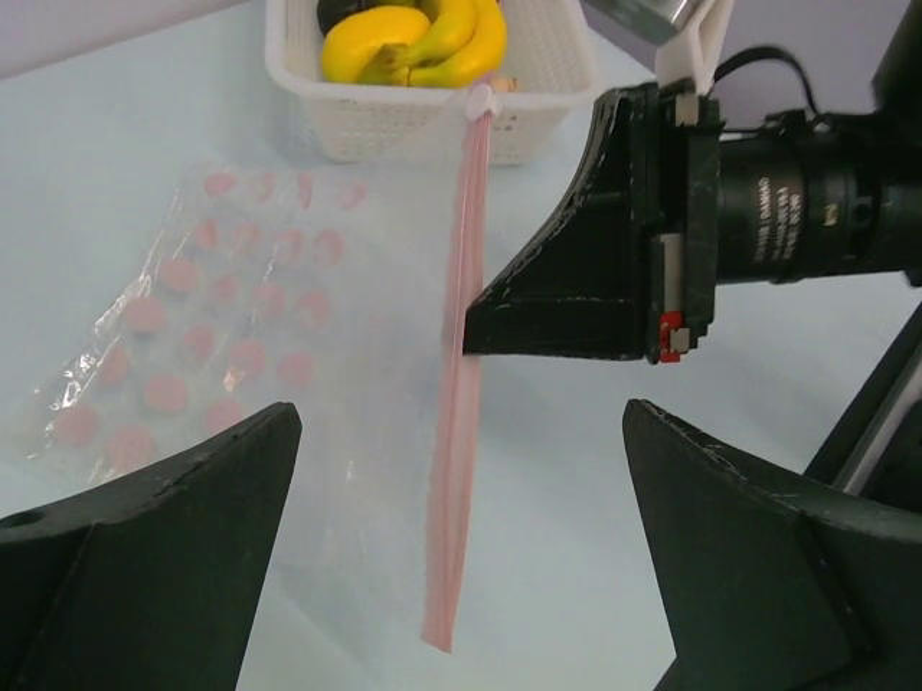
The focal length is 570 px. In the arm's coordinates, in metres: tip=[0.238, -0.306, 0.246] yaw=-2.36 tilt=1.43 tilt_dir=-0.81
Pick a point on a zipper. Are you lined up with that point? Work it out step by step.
Zipper: pixel (458, 403)
Going straight down, the gripper lands at: (402, 566)
Offset right in the picture ≈ 0.015 m
Offset up in the picture ≈ 0.046 m
Picture right, in the arm's axes = (cos(yaw), sin(yaw)) = (cos(-2.36), sin(-2.36)) = (-0.710, -0.704)
Picture up, in the arm's axes = (-sin(yaw), cos(yaw)) = (0.704, -0.710)
Move = offset right · picture right + offset up · picture up = 0.015 · (-0.710, -0.704) + 0.046 · (0.704, -0.710) = (0.022, -0.043) m
Goal = tip + move = (0.238, -0.306) + (0.022, -0.043) = (0.260, -0.349) m
Length of the move = √(0.022² + (-0.043)²) = 0.048 m
Lined up (within 0.02 m)? 0.048 ≥ 0.02, so no
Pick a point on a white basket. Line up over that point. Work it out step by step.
White basket: pixel (389, 130)
Going straight down, the gripper lands at: (402, 566)
Offset right in the picture ≈ -0.030 m
Offset up in the picture ≈ 0.324 m
Picture right, in the arm's axes = (cos(yaw), sin(yaw)) = (cos(-2.36), sin(-2.36)) = (-0.710, -0.704)
Picture up, in the arm's axes = (-sin(yaw), cos(yaw)) = (0.704, -0.710)
Move = offset right · picture right + offset up · picture up = -0.030 · (-0.710, -0.704) + 0.324 · (0.704, -0.710) = (0.249, -0.209) m
Goal = tip + move = (0.238, -0.306) + (0.249, -0.209) = (0.487, -0.515) m
Length of the move = √(0.249² + (-0.209)²) = 0.325 m
Lined up before the move (within 0.02 m)? 0.325 ≥ 0.02, so no
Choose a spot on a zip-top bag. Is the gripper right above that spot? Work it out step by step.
Zip-top bag: pixel (231, 303)
Going straight down, the gripper lands at: (402, 566)
Offset right in the picture ≈ -0.134 m
Offset up in the picture ≈ 0.178 m
Picture right, in the arm's axes = (cos(yaw), sin(yaw)) = (cos(-2.36), sin(-2.36)) = (-0.710, -0.704)
Picture up, in the arm's axes = (-sin(yaw), cos(yaw)) = (0.704, -0.710)
Move = offset right · picture right + offset up · picture up = -0.134 · (-0.710, -0.704) + 0.178 · (0.704, -0.710) = (0.220, -0.032) m
Goal = tip + move = (0.238, -0.306) + (0.220, -0.032) = (0.458, -0.338) m
Length of the move = √(0.220² + (-0.032)²) = 0.222 m
Lined up (within 0.02 m)? 0.222 ≥ 0.02, so no
